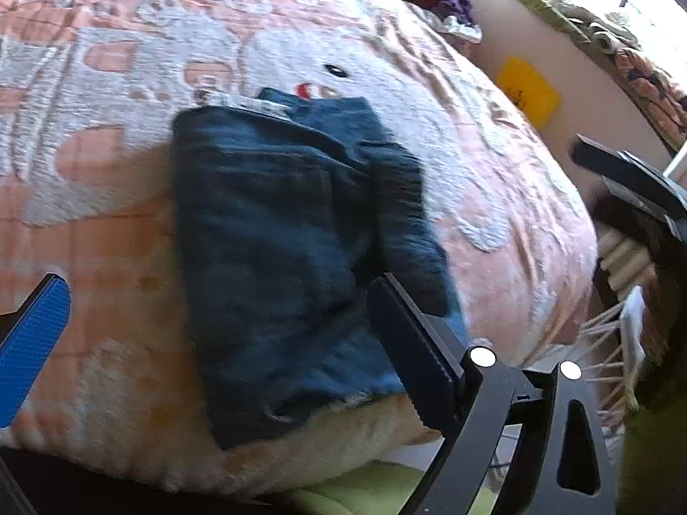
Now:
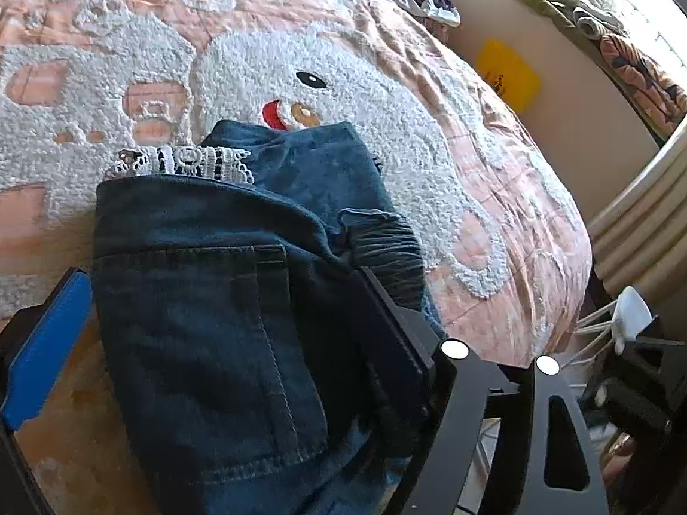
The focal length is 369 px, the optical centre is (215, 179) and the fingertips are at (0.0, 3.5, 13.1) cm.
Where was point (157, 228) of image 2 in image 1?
[225, 138]
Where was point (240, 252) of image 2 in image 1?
[288, 157]
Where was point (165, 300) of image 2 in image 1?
[229, 189]
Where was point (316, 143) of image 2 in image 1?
[338, 109]
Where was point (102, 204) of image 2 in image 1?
[179, 124]
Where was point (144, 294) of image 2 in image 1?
[213, 184]
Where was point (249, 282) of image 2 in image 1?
[296, 179]
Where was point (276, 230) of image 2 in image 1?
[315, 146]
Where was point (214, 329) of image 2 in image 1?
[267, 214]
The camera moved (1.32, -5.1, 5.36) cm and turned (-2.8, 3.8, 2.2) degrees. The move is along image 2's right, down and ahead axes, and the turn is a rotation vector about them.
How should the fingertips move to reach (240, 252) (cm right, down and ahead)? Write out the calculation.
Match in image 1: (288, 157)
Lens distortion: small
With the camera's turn undone = (288, 157) rotated by (2.8, -3.8, -2.2) degrees = (262, 137)
Parallax in y = 137 − 252 = -115 px
Pixels from centre = 137 − 179 = -42 px
Depth = (focal length × move down − pixels from centre × move ahead) / parallax = (369 × (-5.1) − (-42) × 5.36) / (-115) = (-1881.9 − (-225.12)) / (-115) = -1656.78 / (-115) = 14.4 cm
Right of the camera = (x − centre x) × depth / focal length = (240 − 215) × 14.4 / 369 = 1.0 cm
Down from the camera = (y − centre y) × depth / focal length = (252 − 179) × 14.4 / 369 = 2.8 cm
Offset = (right, down, depth) − fingertips = (1.0, 2.8, 14.4) − (0.0, 3.5, 13.1) = (1.0, -0.7, 1.3) cm
If I closed now, would that point be between the fingertips? maybe
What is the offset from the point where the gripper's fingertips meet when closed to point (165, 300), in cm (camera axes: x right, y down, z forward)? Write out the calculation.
Match in image 1: (229, 189)
Lens distortion: small
With the camera's turn undone = (229, 189) rotated by (2.8, -3.8, -2.2) degrees = (205, 171)
Parallax in y = 171 − 300 = -129 px
Pixels from centre = 171 − 179 = -8 px
Depth = (focal length × move down − pixels from centre × move ahead) / parallax = (369 × (-5.1) − (-8) × 5.36) / (-129) = (-1881.9 − (-42.88)) / (-129) = -1839.02 / (-129) = 14.3 cm
Right of the camera ≈ -2.0 cm
Down from the camera ≈ 4.9 cm
Offset = (right, down, depth) − fingertips = (-2.0, 4.9, 14.3) − (0.0, 3.5, 13.1) = (-2.0, 1.4, 1.2) cm
If I closed now, would that point be between the fingertips? maybe
